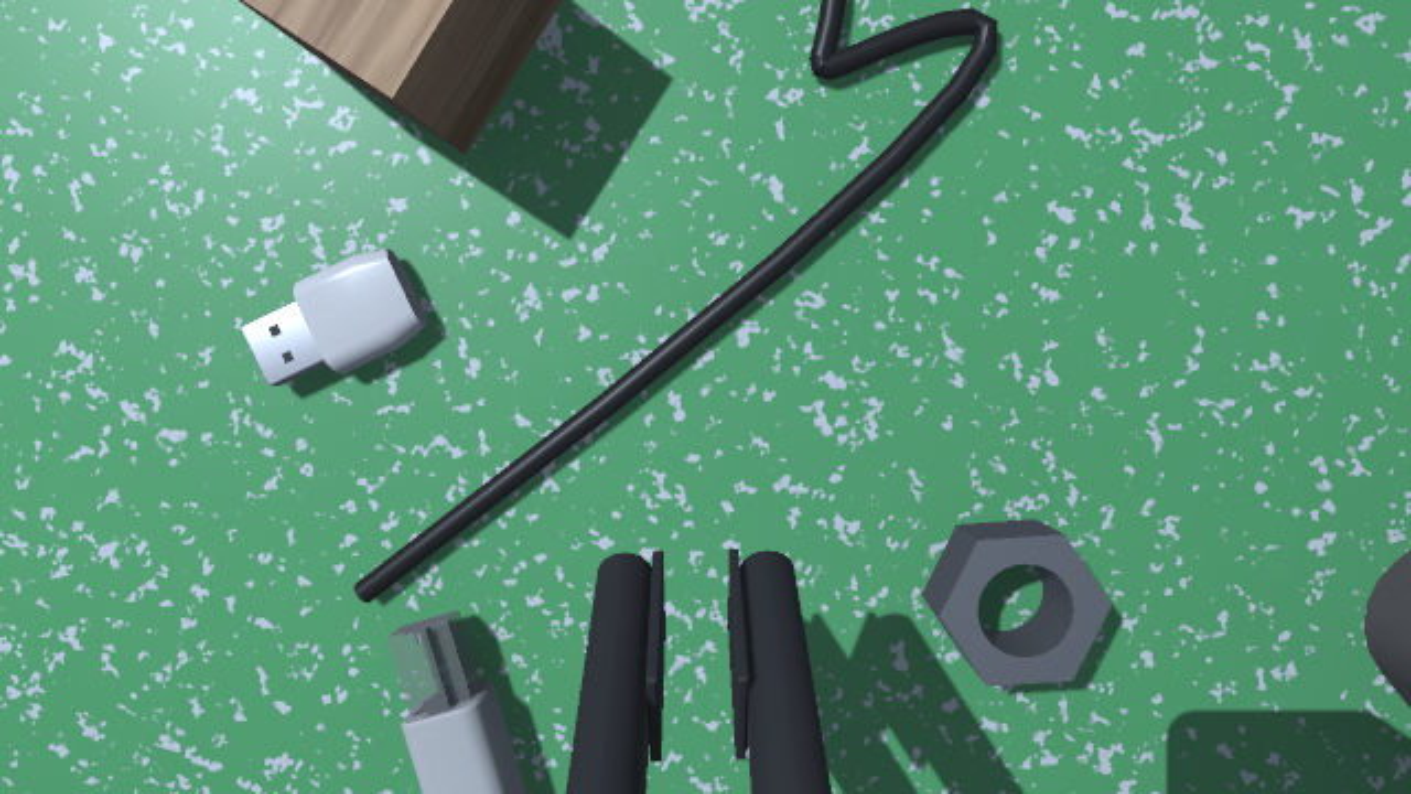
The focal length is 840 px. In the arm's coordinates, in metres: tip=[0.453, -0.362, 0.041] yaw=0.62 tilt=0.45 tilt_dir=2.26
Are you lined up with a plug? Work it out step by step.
Plug: pixel (453, 713)
Going straight down, the gripper lands at: (703, 526)
Error right in the image ≈ -0.045 m
Error up in the image ≈ -0.030 m
Image right, in the arm's axes = (cos(yaw), sin(yaw)) = (cos(0.62), sin(0.62)) = (0.814, 0.581)
Image up, in the arm's axes = (-sin(yaw), cos(yaw)) = (-0.581, 0.814)
Move = error right × image right + error up × image up = -0.045 × (0.814, 0.581) + (-0.030) × (-0.581, 0.814) = (-0.019, -0.051) m
Target = tip + move = (0.453, -0.362) + (-0.019, -0.051) = (0.434, -0.413) m
Length of the move = √((-0.019)² + (-0.051)²) = 0.054 m
Lined up (within 0.02 m)? 0.054 ≥ 0.02, so no
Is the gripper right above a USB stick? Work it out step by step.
USB stick: pixel (338, 318)
Going straight down, the gripper lands at: (703, 526)
Error right in the image ≈ -0.066 m
Error up in the image ≈ 0.040 m
Image right, in the arm's axes = (cos(yaw), sin(yaw)) = (cos(0.62), sin(0.62)) = (0.814, 0.581)
Image up, in the arm's axes = (-sin(yaw), cos(yaw)) = (-0.581, 0.814)
Move = error right × image right + error up × image up = -0.066 × (0.814, 0.581) + 0.040 × (-0.581, 0.814) = (-0.077, -0.006) m
Target = tip + move = (0.453, -0.362) + (-0.077, -0.006) = (0.376, -0.368) m
Length of the move = √((-0.077)² + (-0.006)²) = 0.077 m
Lined up (within 0.02 m)? 0.077 ≥ 0.02, so no
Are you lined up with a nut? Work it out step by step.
Nut: pixel (1046, 629)
Going straight down, the gripper lands at: (703, 526)
Error right in the image ≈ 0.061 m
Error up in the image ≈ -0.018 m
Image right, in the arm's axes = (cos(yaw), sin(yaw)) = (cos(0.62), sin(0.62)) = (0.814, 0.581)
Image up, in the arm's axes = (-sin(yaw), cos(yaw)) = (-0.581, 0.814)
Move = error right × image right + error up × image up = 0.061 × (0.814, 0.581) + (-0.018) × (-0.581, 0.814) = (0.060, 0.021) m
Target = tip + move = (0.453, -0.362) + (0.060, 0.021) = (0.513, -0.341) m
Length of the move = √(0.060² + 0.021²) = 0.064 m
Lined up (within 0.02 m)? 0.064 ≥ 0.02, so no
